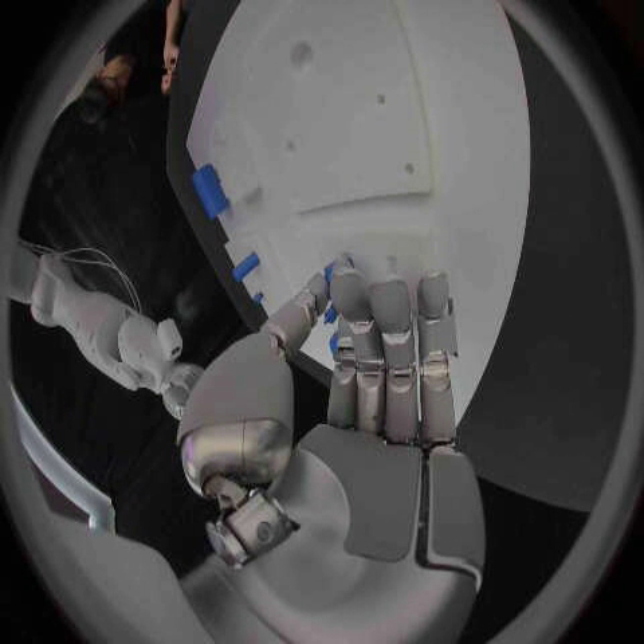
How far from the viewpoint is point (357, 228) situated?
119 mm

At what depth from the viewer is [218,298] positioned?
1.925 feet

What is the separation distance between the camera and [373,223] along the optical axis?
109 millimetres

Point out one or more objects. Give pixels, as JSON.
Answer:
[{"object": "board", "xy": [403, 109]}]

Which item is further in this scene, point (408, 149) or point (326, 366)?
point (326, 366)

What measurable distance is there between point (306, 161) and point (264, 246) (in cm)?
11.2

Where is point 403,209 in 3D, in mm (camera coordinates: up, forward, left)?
(52, 92, -46)

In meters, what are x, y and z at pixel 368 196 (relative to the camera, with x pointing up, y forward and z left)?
(0.058, 0.094, -0.026)

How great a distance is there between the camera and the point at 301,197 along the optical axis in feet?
0.42

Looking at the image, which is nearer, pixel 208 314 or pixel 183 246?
pixel 183 246

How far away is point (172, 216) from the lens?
1.404 feet

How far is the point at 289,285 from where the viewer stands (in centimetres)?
22.2

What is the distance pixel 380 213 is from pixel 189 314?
25.89 inches

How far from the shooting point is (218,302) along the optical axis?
0.59m

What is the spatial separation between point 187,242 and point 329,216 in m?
0.58

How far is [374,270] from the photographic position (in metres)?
0.12

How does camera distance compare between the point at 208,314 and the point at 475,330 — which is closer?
the point at 475,330

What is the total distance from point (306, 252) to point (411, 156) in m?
0.12
